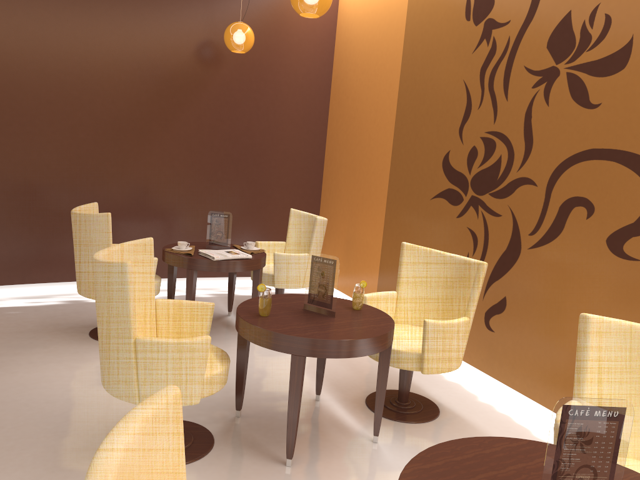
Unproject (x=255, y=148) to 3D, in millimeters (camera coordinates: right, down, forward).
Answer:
(-732, -1035, 6268)

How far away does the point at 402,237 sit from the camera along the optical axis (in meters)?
5.06

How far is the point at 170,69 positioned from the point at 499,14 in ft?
10.9

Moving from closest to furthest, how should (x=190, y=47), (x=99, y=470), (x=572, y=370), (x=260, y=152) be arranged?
(x=99, y=470) < (x=572, y=370) < (x=190, y=47) < (x=260, y=152)

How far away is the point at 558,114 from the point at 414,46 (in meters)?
1.87

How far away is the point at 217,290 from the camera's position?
20.1ft

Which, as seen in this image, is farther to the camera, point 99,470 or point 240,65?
point 240,65

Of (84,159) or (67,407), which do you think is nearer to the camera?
(67,407)

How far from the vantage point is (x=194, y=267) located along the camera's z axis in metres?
4.33

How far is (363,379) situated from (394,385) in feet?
0.74

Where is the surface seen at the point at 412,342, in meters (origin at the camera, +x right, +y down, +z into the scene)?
(0.57, 0.63, 3.41)

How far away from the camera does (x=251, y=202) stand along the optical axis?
6355 mm

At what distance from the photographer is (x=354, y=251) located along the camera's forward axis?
233 inches

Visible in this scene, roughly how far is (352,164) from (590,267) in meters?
3.18

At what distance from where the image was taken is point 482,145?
4.11m

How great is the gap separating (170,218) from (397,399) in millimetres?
3418

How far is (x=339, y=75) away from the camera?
633 centimetres

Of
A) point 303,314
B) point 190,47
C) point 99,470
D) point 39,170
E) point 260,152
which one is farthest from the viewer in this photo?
point 260,152

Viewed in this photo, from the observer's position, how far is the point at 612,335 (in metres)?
2.20

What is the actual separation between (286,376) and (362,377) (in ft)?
1.82

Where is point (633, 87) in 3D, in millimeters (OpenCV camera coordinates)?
(1710, -830, 3024)

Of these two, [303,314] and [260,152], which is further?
[260,152]

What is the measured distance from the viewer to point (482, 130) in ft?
13.5
